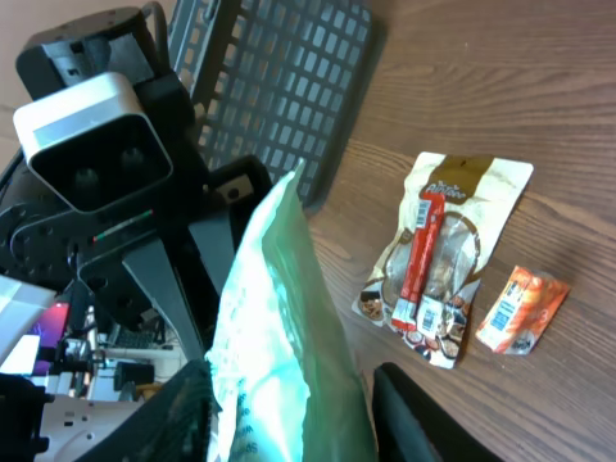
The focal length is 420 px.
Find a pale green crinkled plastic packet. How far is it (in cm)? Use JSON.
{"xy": [293, 417], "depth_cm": 7.1}
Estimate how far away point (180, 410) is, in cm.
7.1
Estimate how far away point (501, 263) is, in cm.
41.6
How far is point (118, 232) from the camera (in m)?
0.191
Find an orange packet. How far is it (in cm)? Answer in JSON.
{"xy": [521, 313], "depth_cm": 34.0}
